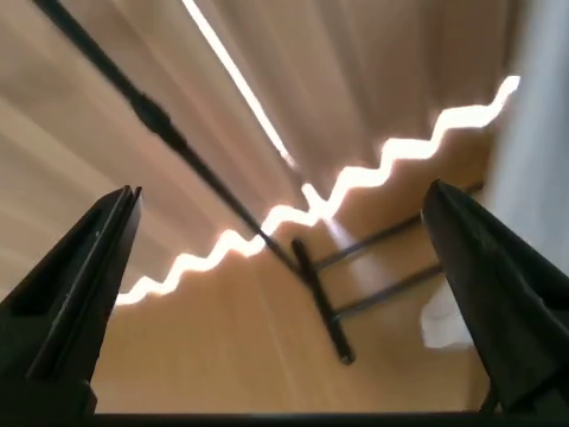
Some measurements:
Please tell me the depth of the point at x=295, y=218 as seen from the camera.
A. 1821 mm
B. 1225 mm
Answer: B.
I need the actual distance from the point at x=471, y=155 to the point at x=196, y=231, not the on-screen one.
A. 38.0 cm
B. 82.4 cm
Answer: B.
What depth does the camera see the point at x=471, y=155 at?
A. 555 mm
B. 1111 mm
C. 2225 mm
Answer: B.
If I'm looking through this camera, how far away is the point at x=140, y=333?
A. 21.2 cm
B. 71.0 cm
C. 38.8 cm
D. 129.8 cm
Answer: D.
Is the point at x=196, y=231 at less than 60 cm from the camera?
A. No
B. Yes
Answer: A.
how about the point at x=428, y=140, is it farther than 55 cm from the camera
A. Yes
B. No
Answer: A.
